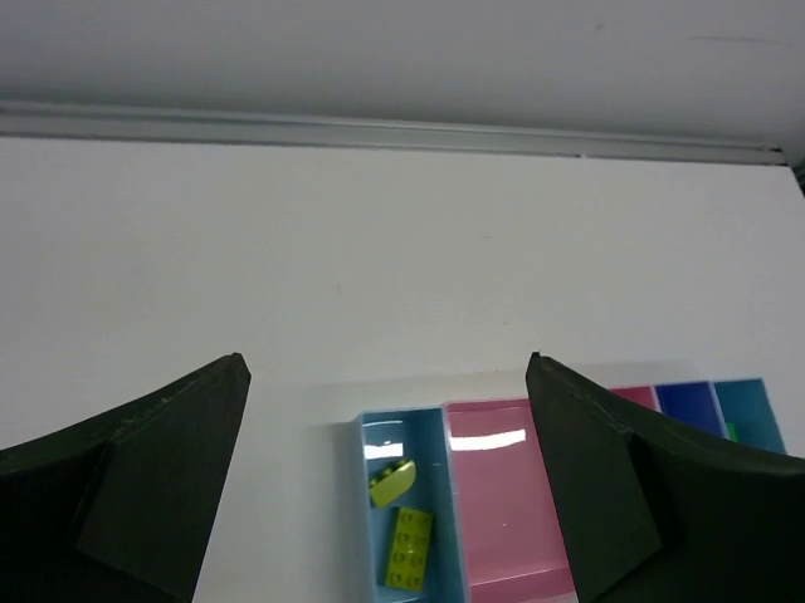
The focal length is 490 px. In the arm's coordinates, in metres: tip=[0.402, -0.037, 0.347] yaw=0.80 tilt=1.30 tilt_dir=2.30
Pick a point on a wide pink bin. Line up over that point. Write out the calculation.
Wide pink bin: pixel (516, 555)
Where the gripper would land: (306, 469)
Offset right in the picture ≈ 0.203 m
Offset up in the picture ≈ -0.075 m
Picture right, in the arm's axes = (cos(yaw), sin(yaw)) = (cos(0.80), sin(0.80)) = (0.697, 0.717)
Picture up, in the arm's axes = (-sin(yaw), cos(yaw)) = (-0.717, 0.697)
Move = offset right × picture right + offset up × picture up = 0.203 × (0.697, 0.717) + (-0.075) × (-0.717, 0.697) = (0.195, 0.093) m
Goal = tip + move = (0.402, -0.037) + (0.195, 0.093) = (0.597, 0.056) m
Length of the move = √(0.195² + 0.093²) = 0.216 m
Lined up before the move (within 0.02 m)? 0.216 ≥ 0.02, so no
